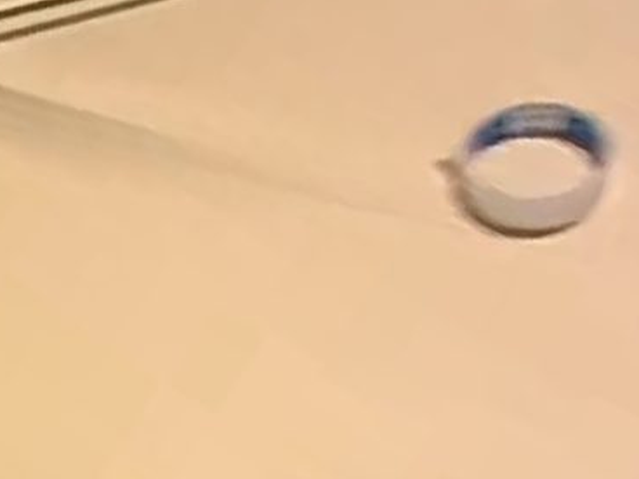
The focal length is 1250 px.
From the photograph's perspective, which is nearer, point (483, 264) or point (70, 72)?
point (483, 264)

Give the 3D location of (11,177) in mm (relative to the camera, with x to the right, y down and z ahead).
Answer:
(-185, -37, 757)

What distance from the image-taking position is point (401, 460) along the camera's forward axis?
0.59 meters

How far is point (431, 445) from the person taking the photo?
0.60 metres

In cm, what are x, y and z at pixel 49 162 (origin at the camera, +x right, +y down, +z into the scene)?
(-16.3, -4.7, 76.0)

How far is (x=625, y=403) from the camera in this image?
591mm

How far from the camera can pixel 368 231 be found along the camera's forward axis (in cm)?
70.6

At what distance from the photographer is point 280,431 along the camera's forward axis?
0.61 m

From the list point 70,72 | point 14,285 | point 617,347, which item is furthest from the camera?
point 70,72

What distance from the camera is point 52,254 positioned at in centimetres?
71.8

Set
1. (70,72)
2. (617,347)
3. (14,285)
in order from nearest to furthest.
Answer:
(617,347) → (14,285) → (70,72)

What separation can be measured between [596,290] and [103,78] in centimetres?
33.0

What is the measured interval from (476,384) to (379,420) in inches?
2.04

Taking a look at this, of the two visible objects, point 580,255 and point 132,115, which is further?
point 132,115

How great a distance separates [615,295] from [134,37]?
1.129 feet

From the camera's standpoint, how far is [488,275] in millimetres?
664

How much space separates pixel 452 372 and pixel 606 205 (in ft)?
0.44

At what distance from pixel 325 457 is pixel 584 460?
12.2 centimetres

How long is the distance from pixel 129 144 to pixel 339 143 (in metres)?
0.13

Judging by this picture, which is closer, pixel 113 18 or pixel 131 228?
pixel 131 228

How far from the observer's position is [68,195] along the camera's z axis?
0.74 metres

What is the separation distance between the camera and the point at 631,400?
1.941ft

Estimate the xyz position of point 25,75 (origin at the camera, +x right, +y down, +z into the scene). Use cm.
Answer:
(-18.4, -10.3, 78.7)
